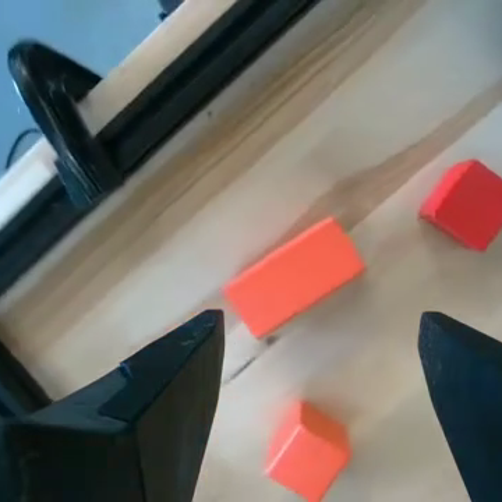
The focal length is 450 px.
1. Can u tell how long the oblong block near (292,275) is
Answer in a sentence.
It measures roughly 0.060 meters.
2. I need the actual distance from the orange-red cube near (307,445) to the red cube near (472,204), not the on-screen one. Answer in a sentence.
That's roughly 0.132 meters.
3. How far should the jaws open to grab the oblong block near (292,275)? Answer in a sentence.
I'd estimate 0.030 meters.
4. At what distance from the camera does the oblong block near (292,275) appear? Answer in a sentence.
The camera is 0.201 meters from the oblong block near (292,275).
